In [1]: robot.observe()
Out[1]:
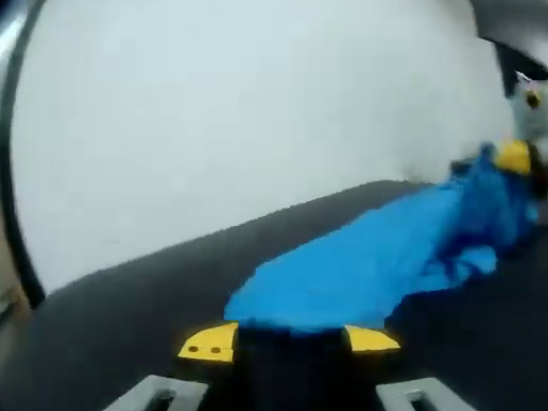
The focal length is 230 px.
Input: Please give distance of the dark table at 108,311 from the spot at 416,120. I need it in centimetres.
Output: About 125.3 cm apart.
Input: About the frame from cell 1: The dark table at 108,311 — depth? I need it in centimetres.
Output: I'd estimate 25.5 cm.
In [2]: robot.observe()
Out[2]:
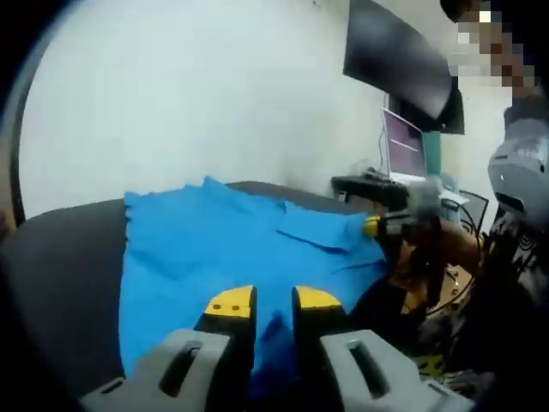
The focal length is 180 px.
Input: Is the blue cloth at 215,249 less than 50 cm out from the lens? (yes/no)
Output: yes
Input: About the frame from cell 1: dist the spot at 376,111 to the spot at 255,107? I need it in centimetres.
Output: approx 48.3 cm
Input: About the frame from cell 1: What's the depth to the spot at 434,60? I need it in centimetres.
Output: Close to 88.7 cm.
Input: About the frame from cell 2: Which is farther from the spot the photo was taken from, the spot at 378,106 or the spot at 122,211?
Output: The spot at 378,106, it's more distant.
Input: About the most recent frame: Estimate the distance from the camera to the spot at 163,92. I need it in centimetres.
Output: 48.8 cm from the camera.
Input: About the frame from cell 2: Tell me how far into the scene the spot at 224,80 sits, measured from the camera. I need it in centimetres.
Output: It's roughly 63.8 cm from the lens.
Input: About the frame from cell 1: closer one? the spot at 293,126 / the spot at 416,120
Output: That's the spot at 293,126.
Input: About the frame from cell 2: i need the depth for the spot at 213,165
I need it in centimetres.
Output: The depth is 73.4 cm.
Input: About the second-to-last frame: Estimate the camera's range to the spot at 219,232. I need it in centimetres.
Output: Depth: 55.5 cm.
